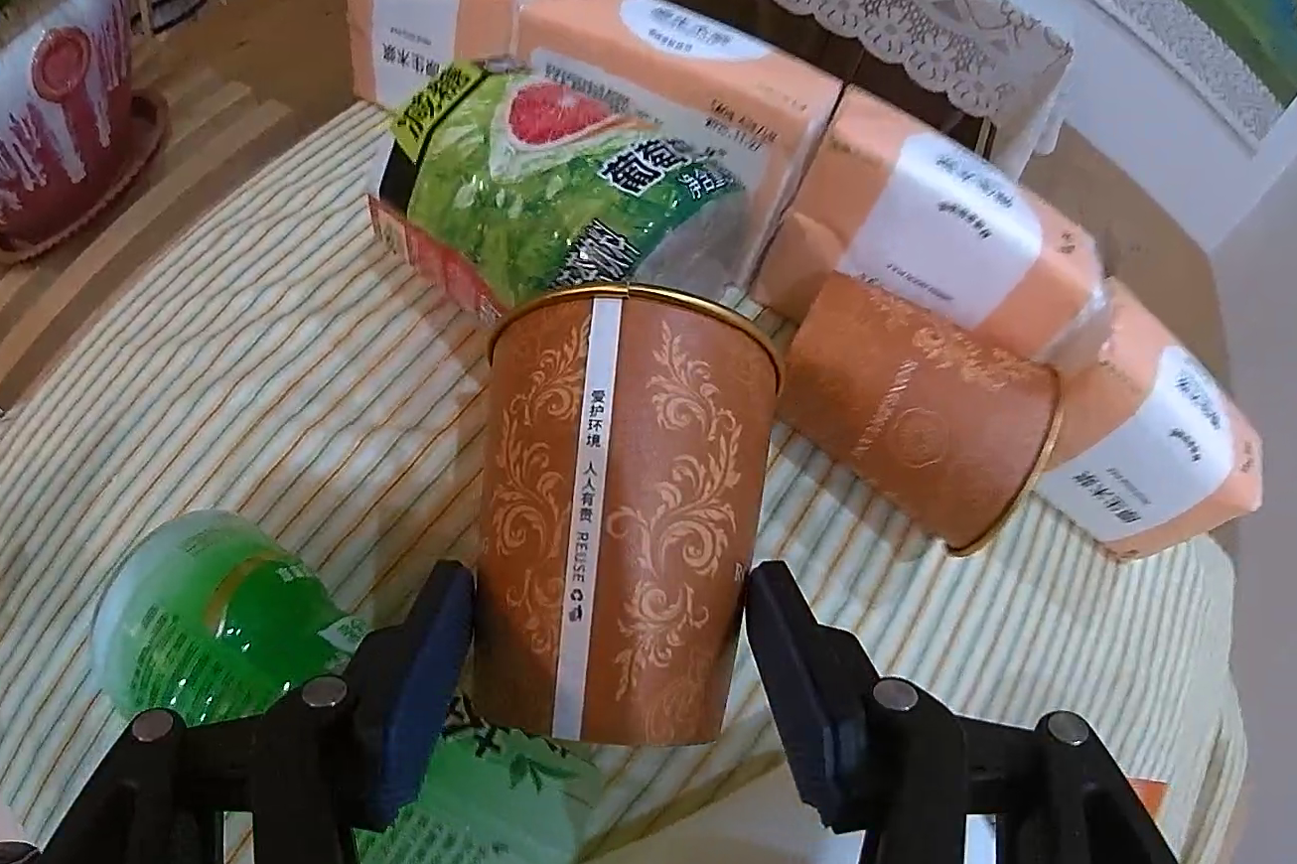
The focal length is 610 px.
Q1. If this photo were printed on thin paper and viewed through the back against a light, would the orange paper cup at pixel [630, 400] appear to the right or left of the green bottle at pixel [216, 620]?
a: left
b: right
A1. a

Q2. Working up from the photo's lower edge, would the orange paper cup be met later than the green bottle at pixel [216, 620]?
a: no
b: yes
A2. b

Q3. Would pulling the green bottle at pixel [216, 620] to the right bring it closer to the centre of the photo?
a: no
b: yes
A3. b

